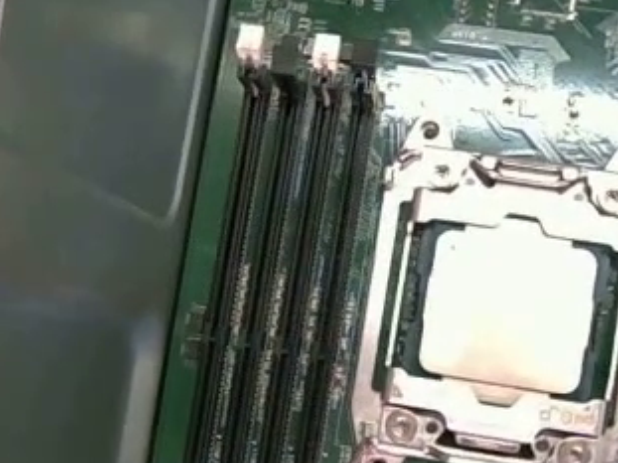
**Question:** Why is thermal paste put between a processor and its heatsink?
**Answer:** To help heat transfer.

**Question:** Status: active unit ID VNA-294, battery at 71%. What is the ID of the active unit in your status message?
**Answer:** The active unit ID is VNA-294.

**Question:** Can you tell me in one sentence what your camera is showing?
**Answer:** It shows part of a green circuit board with a row of long dark memory slots beside a shiny metal processor held in a metal frame.

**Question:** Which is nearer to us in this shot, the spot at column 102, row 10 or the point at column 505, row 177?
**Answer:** The spot at column 102, row 10

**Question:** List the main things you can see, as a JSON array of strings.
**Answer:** ["circuit board", "memory slots", "processor", "metal socket frame", "screws", "grey panel"]

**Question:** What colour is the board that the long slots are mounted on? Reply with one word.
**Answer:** Green

